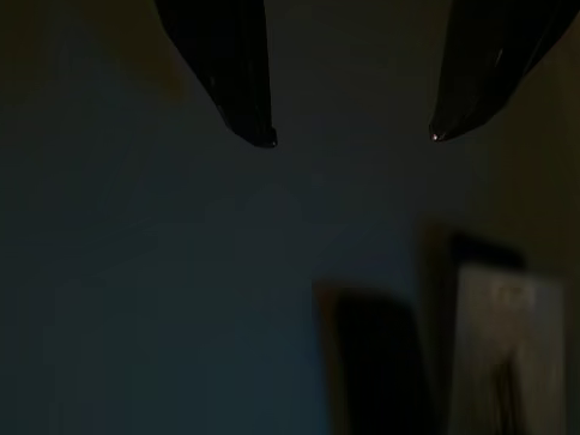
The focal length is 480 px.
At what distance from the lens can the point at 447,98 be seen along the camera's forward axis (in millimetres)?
96

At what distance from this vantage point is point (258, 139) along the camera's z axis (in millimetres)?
91

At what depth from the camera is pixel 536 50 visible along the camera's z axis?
0.073m

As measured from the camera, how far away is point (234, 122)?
0.089m
